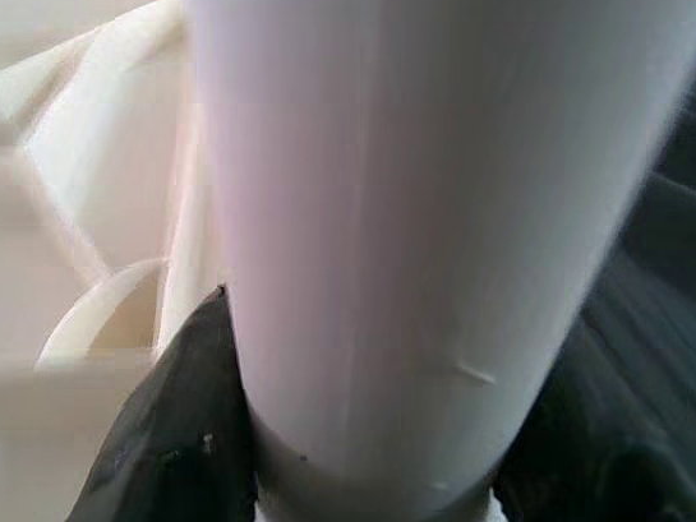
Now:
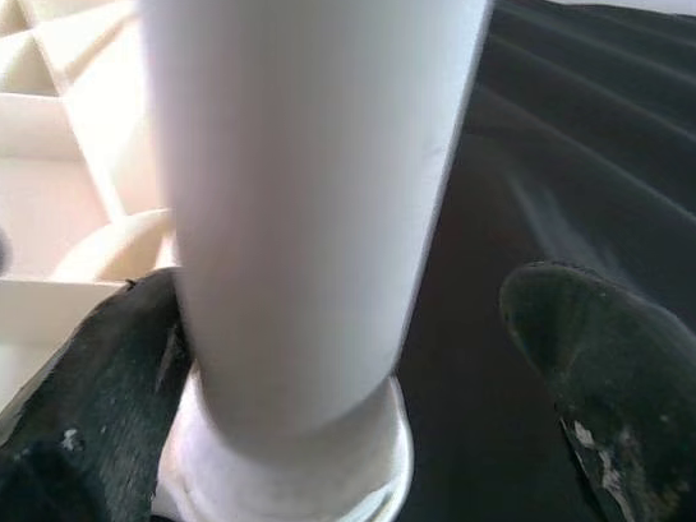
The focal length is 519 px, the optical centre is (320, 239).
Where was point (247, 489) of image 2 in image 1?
out of view
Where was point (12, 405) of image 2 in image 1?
on the gripper
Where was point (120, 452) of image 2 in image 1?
on the gripper
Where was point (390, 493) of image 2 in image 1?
out of view
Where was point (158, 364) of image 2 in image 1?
on the gripper
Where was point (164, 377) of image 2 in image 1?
on the gripper
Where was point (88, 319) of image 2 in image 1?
on the gripper
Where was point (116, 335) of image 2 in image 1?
on the gripper
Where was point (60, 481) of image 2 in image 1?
on the gripper
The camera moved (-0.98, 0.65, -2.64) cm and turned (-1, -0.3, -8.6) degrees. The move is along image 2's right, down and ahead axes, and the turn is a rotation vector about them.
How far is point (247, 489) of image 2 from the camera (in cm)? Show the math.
Match in image 1: out of view, so can't triangulate
Estimated depth ≈ 9.1 cm
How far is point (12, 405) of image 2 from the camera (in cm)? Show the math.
Match in image 1: it moves with the camera, so can't triangulate
Estimated depth ≈ 6.1 cm
